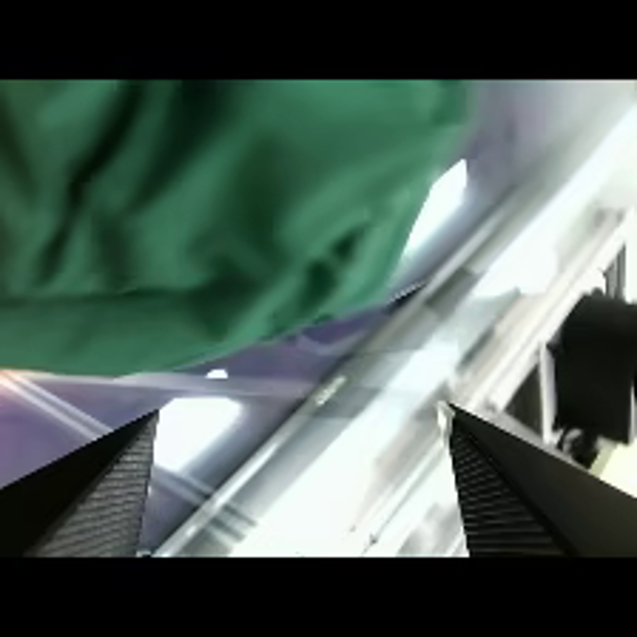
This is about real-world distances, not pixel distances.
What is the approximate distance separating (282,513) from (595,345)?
361 mm

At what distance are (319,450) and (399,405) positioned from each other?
8.1 cm

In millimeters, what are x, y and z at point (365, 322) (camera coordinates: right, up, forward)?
(46, 5, 461)

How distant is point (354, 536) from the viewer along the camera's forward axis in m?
0.481

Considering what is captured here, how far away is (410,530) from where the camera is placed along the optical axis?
50.1 centimetres

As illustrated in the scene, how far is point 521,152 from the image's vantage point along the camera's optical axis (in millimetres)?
572

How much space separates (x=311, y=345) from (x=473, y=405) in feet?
0.677

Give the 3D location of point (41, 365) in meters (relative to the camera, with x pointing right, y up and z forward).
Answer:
(-0.104, -0.015, 0.277)

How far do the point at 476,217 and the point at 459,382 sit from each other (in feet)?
0.442

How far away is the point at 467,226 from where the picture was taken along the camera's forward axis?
0.534m

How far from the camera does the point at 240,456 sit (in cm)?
39.8

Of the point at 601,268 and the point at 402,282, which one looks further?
the point at 601,268

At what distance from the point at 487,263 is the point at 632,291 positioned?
370 mm

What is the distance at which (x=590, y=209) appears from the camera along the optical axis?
0.703m

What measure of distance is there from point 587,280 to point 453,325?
0.736 feet

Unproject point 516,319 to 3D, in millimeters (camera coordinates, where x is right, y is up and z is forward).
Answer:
(199, 9, 619)

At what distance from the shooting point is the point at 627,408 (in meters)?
0.617

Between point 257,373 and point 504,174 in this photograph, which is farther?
point 504,174

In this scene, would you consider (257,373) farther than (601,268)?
No

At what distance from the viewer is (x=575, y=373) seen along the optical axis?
64.2 centimetres

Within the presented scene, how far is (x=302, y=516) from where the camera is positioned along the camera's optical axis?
16.98 inches
